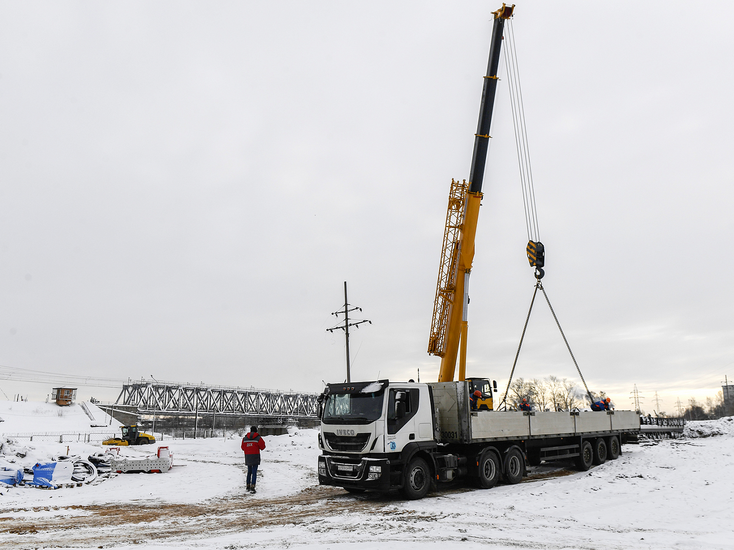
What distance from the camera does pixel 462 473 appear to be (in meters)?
14.2

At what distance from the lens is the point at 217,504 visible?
12.7 m

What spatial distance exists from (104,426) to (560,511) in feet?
203

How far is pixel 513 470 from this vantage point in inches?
605

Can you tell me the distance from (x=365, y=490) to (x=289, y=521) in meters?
3.62

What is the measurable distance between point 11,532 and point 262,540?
504cm

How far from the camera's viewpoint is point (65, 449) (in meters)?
22.3

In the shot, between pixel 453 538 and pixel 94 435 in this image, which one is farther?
pixel 94 435

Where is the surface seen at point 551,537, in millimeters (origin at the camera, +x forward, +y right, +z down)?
(8754, 3141, 4488)

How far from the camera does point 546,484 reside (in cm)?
1447

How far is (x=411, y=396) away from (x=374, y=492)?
316 centimetres

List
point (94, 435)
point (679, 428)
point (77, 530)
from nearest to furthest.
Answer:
1. point (77, 530)
2. point (679, 428)
3. point (94, 435)

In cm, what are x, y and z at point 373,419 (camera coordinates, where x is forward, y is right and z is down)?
(1253, 16, 359)

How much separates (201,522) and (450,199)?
13256 millimetres

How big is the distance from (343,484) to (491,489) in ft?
14.5

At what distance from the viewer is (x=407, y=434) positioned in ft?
42.7

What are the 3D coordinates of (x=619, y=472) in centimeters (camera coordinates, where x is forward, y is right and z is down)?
(1566, 767, 602)

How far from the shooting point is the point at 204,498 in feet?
45.6

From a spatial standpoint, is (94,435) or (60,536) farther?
(94,435)

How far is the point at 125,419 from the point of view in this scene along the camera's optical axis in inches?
2807

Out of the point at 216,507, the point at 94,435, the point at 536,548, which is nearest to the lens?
the point at 536,548

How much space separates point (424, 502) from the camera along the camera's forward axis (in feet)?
41.1

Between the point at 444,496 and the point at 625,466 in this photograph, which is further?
the point at 625,466
